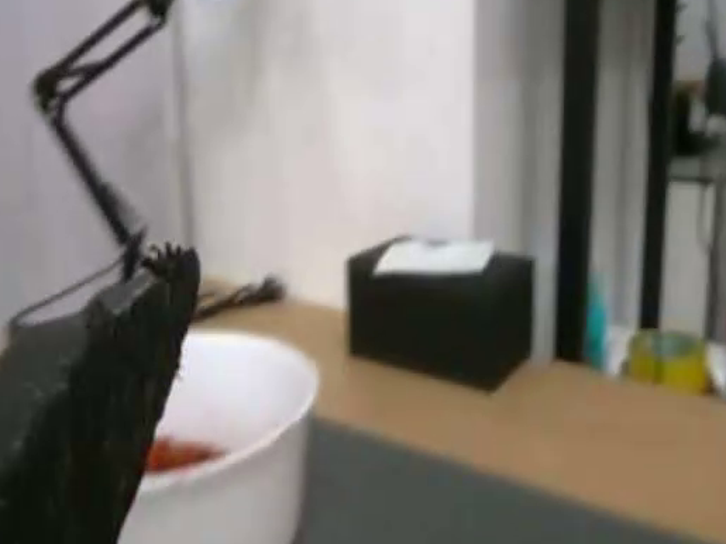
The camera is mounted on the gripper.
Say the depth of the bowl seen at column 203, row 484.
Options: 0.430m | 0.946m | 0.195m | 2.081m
0.430m
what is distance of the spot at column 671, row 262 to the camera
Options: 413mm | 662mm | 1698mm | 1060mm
1698mm
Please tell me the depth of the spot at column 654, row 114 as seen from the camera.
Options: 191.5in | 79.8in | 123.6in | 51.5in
51.5in
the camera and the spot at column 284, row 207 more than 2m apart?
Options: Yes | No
No
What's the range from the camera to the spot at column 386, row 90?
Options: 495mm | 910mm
910mm
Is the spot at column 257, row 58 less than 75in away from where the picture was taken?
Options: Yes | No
Yes
